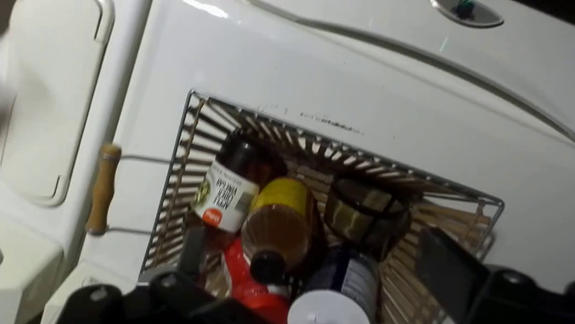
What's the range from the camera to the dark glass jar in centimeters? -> 43.4 centimeters
